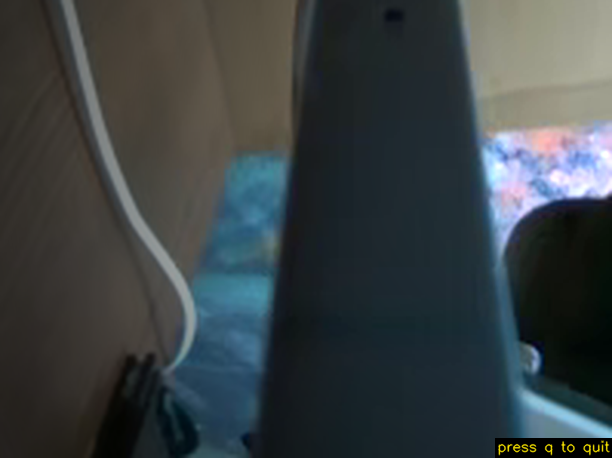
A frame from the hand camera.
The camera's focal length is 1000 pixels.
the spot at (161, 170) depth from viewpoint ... 0.79 metres.
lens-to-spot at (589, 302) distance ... 0.24 metres.
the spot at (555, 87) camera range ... 0.99 metres.
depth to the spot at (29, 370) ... 0.54 metres.
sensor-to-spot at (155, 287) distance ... 0.75 metres.
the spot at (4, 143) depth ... 0.53 metres.
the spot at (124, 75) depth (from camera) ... 0.72 metres.
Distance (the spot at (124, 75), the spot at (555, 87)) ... 0.47 metres.
